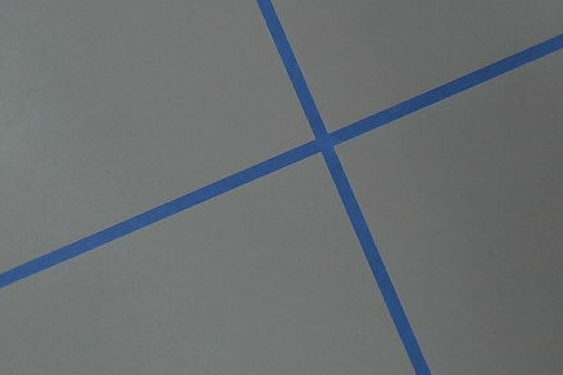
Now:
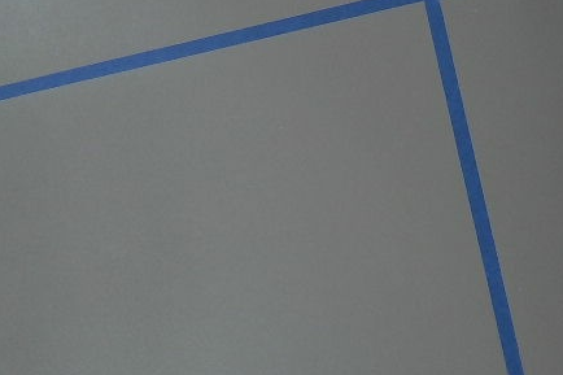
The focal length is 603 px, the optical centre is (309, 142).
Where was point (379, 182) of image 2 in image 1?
[313, 322]
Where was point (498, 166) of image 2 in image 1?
[415, 288]
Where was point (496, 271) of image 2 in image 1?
out of view
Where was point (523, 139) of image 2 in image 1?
[431, 259]
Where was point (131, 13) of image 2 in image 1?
[57, 207]
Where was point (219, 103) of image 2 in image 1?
[154, 276]
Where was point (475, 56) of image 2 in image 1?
[375, 193]
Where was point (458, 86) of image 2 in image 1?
[366, 222]
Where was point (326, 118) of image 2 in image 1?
[254, 273]
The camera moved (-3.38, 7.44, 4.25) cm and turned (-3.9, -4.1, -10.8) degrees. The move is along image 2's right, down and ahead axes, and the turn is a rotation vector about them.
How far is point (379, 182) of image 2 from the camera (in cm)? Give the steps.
In image 1: (313, 322)
Lens distortion: small
Corrected for the turn = (313, 322) rotated by (3.9, 4.1, 10.8) degrees = (326, 280)
Disparity in y = 280 - 182 = 98 px
Pixels from centre = 280 - 142 = 138 px
Depth = (focal length · move down - pixels from centre · move ahead) / disparity = (603 · 7.44 - 138 · 4.25) / 98 = (4486.32 - 586.5) / 98 = 3899.82 / 98 = 39.8 cm
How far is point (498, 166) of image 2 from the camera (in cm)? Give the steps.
In image 1: (415, 288)
Lens distortion: small
Corrected for the turn = (415, 288) rotated by (3.9, 4.1, 10.8) degrees = (432, 268)
Disparity in y = 268 - 166 = 102 px
Pixels from centre = 268 - 142 = 126 px
Depth = (focal length · move down - pixels from centre · move ahead) / disparity = (603 · 7.44 - 126 · 4.25) / 102 = (4486.32 - 535.5) / 102 = 3950.82 / 102 = 38.7 cm
